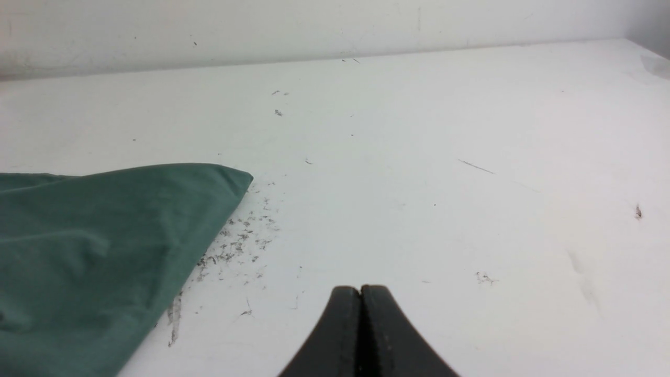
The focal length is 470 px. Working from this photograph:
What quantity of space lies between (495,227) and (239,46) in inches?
20.30

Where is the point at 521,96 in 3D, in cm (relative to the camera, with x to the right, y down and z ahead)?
(21.3, -12.2, 57.6)

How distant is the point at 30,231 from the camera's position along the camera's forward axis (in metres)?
0.357

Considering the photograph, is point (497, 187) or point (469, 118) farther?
point (469, 118)

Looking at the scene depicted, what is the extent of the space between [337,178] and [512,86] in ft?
0.981

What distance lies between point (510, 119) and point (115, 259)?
414mm

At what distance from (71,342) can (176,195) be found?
13.3 cm

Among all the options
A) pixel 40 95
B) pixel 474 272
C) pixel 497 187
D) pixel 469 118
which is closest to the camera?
pixel 474 272

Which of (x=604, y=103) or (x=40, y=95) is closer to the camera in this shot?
(x=604, y=103)

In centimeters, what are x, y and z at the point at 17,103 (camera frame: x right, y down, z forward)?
(-44.3, -12.6, 64.4)

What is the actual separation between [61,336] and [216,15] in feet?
1.729

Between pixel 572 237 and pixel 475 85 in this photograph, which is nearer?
pixel 572 237

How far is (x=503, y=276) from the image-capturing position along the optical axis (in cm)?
33.0

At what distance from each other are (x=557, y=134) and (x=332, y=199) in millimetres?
251

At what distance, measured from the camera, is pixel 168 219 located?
0.382 meters

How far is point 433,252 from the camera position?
0.353 m

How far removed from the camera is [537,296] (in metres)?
0.314

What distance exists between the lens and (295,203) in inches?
16.33

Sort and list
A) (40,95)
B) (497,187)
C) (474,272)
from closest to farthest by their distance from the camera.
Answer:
(474,272)
(497,187)
(40,95)

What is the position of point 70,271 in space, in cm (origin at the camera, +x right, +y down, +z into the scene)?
(-20.2, 5.5, 35.1)

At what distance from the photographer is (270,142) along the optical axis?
51.2 centimetres

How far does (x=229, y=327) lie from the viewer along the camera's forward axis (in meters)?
0.307

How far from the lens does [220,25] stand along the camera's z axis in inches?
27.77
